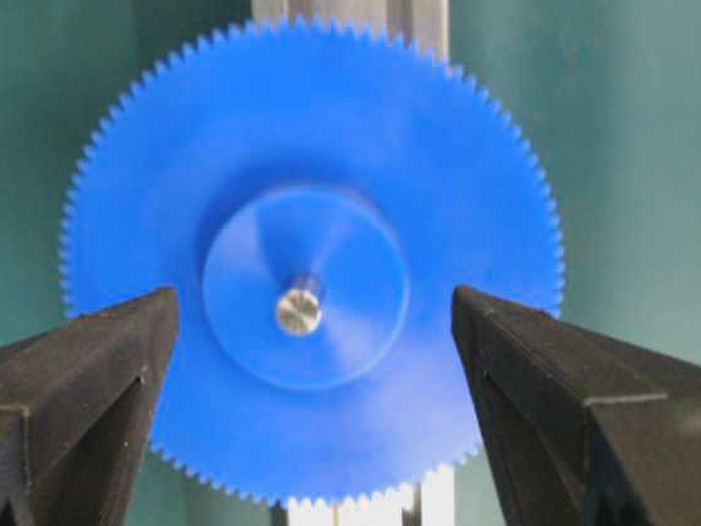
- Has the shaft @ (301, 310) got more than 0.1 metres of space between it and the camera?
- Yes
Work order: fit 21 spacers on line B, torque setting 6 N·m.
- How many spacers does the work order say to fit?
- The work order says to fit 21 spacers.
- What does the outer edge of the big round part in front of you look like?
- Lined with small, even teeth
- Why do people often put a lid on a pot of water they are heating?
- A lid keeps the heat in, so the water boils sooner.
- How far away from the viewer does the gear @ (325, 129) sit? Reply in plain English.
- From where the picture was taken, the gear @ (325, 129) is about 0.228 metres away.
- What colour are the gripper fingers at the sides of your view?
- They are a dark grey-brown, close to black.
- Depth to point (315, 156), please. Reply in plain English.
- Looking through the camera, point (315, 156) is about 0.229 metres away.
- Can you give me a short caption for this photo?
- A toothed wheel on a metal shaft, seen from above between two dark gripper fingers.
